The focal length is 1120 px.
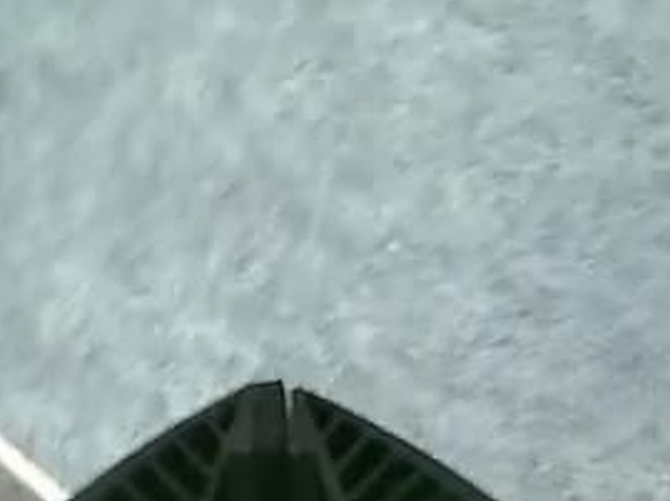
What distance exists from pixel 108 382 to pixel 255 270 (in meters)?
0.050

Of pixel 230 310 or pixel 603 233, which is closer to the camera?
pixel 603 233

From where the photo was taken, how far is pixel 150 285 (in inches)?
11.34

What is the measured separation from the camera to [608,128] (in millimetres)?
254

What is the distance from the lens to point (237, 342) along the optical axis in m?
0.283

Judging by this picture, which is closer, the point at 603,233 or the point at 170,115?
the point at 603,233

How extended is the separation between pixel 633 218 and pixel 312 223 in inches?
3.01

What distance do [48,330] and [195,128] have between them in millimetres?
67

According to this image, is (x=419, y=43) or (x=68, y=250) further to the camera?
(x=68, y=250)

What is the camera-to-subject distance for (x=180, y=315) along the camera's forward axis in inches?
11.27

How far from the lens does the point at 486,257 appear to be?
0.264m

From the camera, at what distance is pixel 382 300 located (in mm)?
272

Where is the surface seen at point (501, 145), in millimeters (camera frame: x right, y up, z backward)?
(39, 24, -261)

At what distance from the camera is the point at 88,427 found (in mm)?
295

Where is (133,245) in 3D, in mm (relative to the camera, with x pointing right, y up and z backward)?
(-52, 1, -289)

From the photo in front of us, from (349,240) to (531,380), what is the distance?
0.179 feet

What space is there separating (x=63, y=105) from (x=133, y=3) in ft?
0.106

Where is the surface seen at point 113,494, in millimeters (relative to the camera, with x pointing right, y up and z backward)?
(-21, -23, -108)

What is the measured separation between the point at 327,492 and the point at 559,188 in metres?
0.161

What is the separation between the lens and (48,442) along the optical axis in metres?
0.298

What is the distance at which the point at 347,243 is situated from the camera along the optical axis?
27.3 centimetres
